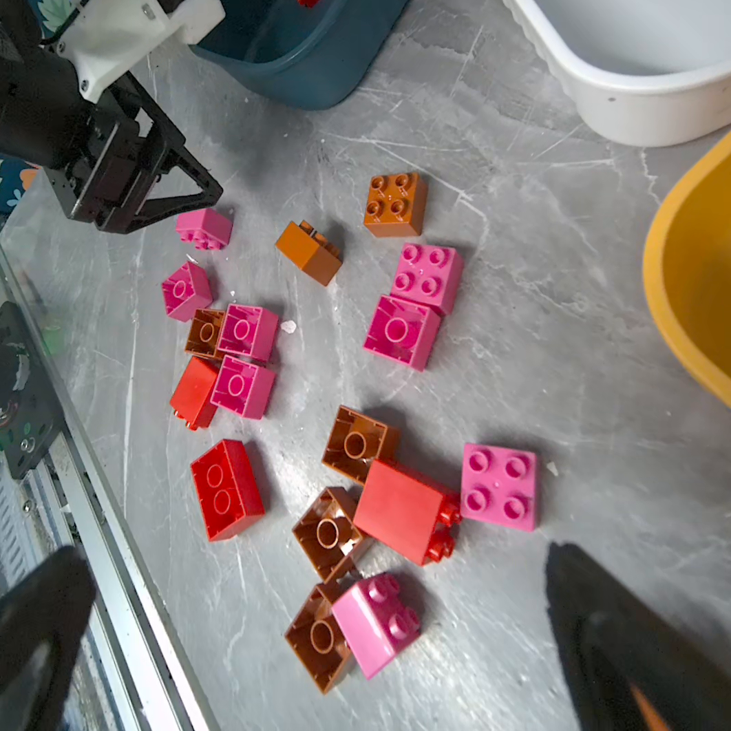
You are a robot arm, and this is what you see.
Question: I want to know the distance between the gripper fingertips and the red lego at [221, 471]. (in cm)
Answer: approx. 21.1 cm

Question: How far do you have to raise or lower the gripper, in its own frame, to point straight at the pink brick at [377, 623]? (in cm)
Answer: 12.9 cm down

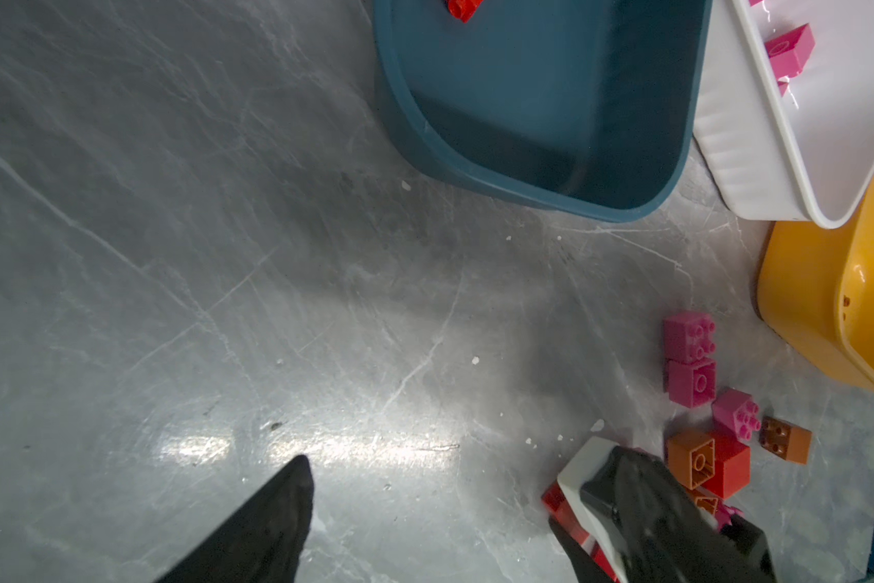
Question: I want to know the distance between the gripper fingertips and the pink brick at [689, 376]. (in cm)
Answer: approx. 24.1 cm

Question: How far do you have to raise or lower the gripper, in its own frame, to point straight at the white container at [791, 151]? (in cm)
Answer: 5.5 cm up

